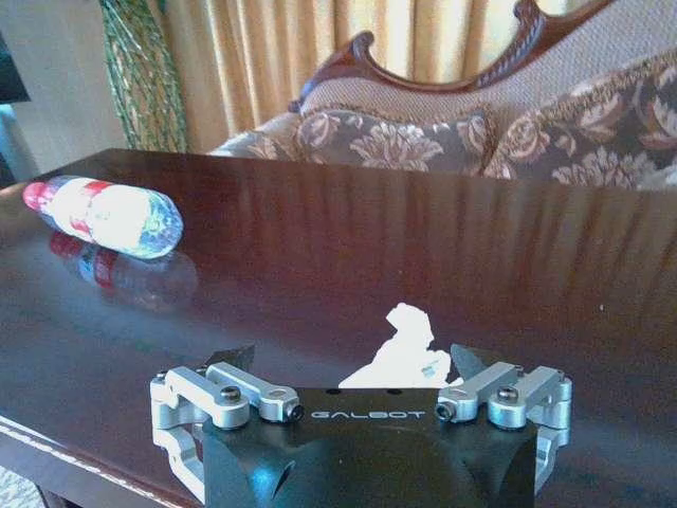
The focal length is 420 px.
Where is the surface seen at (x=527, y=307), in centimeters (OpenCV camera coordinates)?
(14.1, 3.7, 29.9)

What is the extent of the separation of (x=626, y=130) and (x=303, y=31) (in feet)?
5.399

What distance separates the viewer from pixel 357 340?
28.4 centimetres

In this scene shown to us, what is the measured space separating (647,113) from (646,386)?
1.231m

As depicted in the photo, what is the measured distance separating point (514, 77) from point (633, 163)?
0.511m

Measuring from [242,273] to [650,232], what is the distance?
366mm

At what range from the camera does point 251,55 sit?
2.286 meters

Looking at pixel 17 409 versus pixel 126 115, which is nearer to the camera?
pixel 17 409

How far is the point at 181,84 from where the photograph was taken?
8.404 feet

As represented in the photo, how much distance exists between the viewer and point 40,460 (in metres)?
0.246

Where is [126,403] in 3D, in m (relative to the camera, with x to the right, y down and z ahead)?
(-0.126, 0.090, 0.251)

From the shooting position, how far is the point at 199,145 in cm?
276.9

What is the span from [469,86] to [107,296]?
1530mm

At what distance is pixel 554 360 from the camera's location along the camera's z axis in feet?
0.843

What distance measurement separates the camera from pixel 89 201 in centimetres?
38.0

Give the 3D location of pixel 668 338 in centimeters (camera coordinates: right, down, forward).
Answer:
(21.6, 5.2, 26.5)

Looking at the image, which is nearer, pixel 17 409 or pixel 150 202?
pixel 17 409

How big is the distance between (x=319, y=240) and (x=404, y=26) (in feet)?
6.330

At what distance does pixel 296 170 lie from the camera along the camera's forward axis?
56.3 centimetres

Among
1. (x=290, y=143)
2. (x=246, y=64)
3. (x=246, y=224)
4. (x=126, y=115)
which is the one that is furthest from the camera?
(x=246, y=64)

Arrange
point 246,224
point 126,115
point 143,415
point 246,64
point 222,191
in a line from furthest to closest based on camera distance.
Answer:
1. point 246,64
2. point 126,115
3. point 222,191
4. point 246,224
5. point 143,415

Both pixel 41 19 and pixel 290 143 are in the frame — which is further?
pixel 41 19

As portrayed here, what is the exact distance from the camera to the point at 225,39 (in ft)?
7.624
